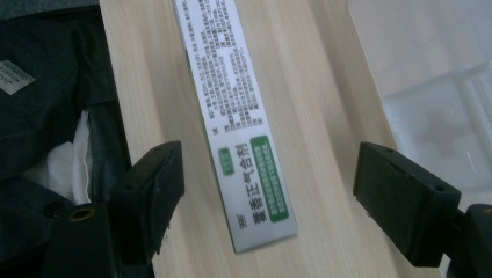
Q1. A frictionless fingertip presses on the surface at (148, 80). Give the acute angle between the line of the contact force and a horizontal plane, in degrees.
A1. 90 deg

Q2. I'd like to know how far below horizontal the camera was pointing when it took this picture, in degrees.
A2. 79 deg

